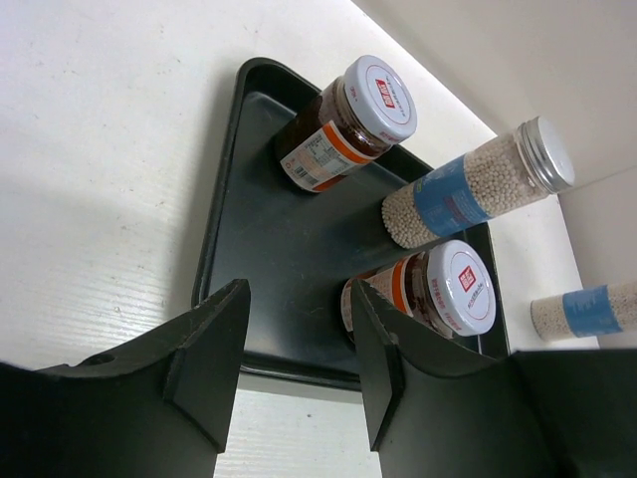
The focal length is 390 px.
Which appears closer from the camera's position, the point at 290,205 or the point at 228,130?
the point at 228,130

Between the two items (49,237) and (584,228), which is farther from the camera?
(584,228)

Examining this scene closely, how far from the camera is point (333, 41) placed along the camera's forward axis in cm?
42.2

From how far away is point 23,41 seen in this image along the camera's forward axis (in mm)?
211

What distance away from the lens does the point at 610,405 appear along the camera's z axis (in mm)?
30

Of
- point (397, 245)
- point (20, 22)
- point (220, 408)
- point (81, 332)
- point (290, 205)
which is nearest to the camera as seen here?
point (220, 408)

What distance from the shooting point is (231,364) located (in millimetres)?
123

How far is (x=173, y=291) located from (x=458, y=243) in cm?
17.8

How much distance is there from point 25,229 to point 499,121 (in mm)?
707

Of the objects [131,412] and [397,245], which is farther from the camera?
[397,245]

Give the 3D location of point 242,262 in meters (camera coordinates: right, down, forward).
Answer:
(-0.045, 0.012, 0.255)

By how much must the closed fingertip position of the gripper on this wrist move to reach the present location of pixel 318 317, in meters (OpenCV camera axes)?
(0.010, 0.036, 0.133)

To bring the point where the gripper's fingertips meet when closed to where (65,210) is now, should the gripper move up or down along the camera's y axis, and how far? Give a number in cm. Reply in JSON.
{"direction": "up", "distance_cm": 3.4}

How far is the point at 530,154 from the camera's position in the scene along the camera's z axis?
0.271 meters

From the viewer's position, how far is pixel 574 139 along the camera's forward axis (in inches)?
27.58

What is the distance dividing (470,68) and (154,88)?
0.507m

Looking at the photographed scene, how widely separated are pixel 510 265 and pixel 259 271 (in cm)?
41.2

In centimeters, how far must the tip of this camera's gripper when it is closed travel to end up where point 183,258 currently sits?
10.8

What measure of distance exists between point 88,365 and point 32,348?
13.6 centimetres

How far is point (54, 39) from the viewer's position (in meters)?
0.223

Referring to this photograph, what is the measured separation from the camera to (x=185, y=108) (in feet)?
0.873

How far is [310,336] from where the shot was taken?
272 mm

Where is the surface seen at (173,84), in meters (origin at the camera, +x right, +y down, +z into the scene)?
(-0.095, -0.111, 0.267)

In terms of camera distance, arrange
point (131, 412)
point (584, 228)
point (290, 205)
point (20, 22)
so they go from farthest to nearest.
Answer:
1. point (584, 228)
2. point (290, 205)
3. point (20, 22)
4. point (131, 412)

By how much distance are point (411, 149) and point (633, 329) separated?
0.337 meters

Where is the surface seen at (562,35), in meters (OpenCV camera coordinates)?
(0.346, -0.288, 0.528)

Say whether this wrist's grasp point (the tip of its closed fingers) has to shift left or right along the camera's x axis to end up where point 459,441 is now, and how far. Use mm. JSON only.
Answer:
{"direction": "right", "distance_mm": 25}
